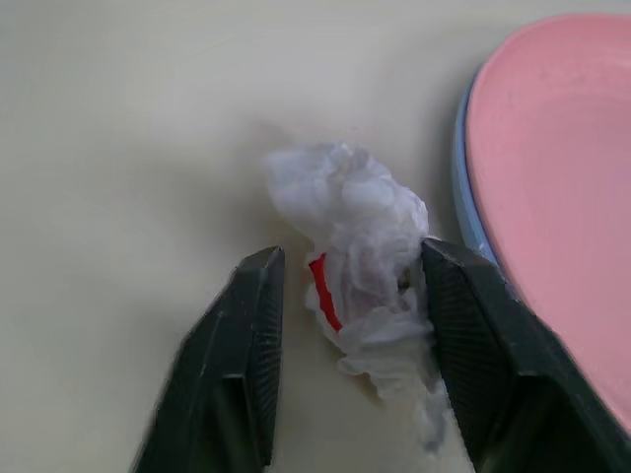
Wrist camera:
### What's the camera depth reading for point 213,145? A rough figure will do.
5 inches.

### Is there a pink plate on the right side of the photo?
Yes, there is a pink plate on the right side of the photo.

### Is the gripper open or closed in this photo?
It is open.

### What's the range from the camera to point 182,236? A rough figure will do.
5 inches.

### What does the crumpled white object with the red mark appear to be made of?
It appears to be made of thin plastic.

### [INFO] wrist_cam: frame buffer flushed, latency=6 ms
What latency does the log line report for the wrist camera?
6 ms

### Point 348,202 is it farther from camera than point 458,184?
No.

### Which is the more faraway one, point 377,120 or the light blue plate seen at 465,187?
Point 377,120.

